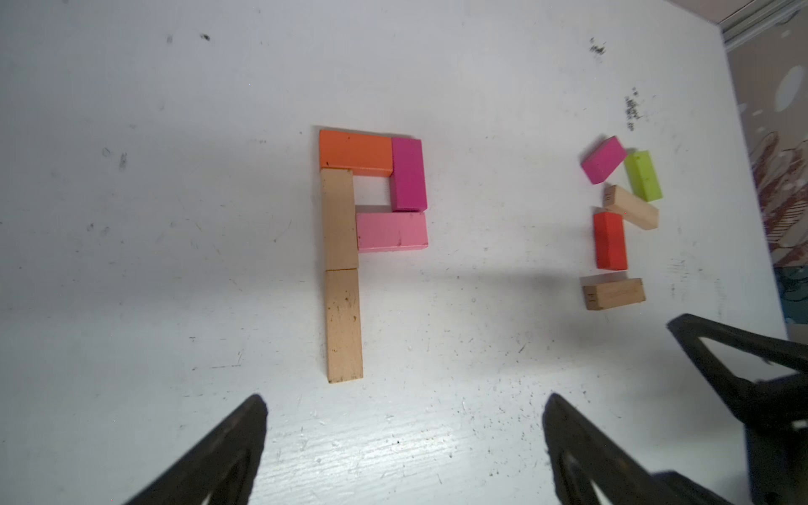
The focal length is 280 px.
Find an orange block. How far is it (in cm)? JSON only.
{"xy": [355, 150], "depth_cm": 23.2}
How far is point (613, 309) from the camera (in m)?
0.321
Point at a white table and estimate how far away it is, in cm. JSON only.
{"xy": [131, 261], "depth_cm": 18.5}
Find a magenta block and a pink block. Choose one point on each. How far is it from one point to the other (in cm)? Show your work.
Magenta block: pixel (408, 174), depth: about 24.5 cm
Pink block: pixel (391, 232), depth: about 23.2 cm
Difference in the image plane: about 4.9 cm
Depth difference = 24.5 - 23.2 = 1.3 cm
Distance = sqrt(difference in the image plane^2 + depth difference^2) = sqrt(4.9^2 + 1.3^2) = 5.1 cm
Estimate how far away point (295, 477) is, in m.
0.196
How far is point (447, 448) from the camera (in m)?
0.234
